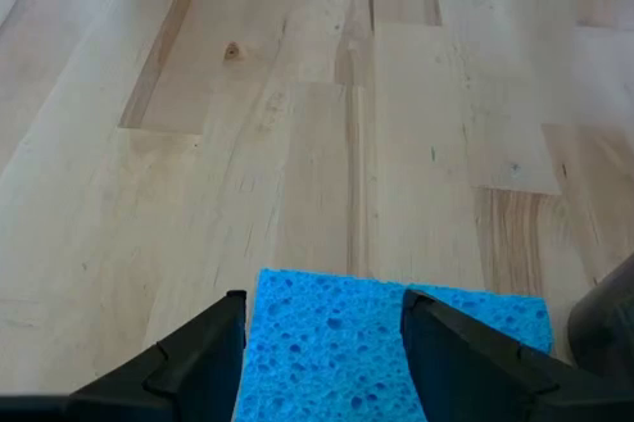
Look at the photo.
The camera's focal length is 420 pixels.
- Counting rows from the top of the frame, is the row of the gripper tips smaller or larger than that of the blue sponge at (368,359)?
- Smaller.
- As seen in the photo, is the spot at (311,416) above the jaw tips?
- No.
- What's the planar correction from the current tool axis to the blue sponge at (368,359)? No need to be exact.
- 2 cm right; 3 cm down.
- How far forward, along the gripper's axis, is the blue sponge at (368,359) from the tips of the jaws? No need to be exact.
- About 2 cm.
